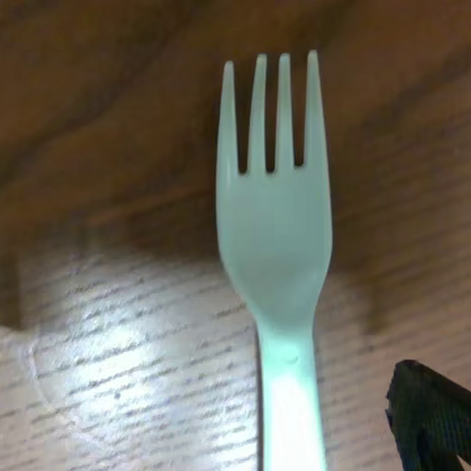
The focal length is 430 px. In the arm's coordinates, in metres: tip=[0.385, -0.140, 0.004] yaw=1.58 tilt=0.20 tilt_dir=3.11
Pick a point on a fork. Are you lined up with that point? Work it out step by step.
Fork: pixel (274, 203)
Spot straight below the gripper: (186, 355)
Offset right in the picture ≈ 0.019 m
Offset up in the picture ≈ 0.041 m
Picture right, in the arm's axes = (cos(yaw), sin(yaw)) = (cos(1.58), sin(1.58)) = (-0.009, 1.000)
Picture up, in the arm's axes = (-sin(yaw), cos(yaw)) = (-1.000, -0.009)
Move = offset right * picture right + offset up * picture up = 0.019 * (-0.009, 1.000) + 0.041 * (-1.000, -0.009) = (-0.041, 0.019) m
Target = tip + move = (0.385, -0.140) + (-0.041, 0.019) = (0.344, -0.121) m
Distance to move = sqrt((-0.041)^2 + 0.019^2) = 0.045 m
Lined up (within 0.02 m)? 0.045 >= 0.02, so no
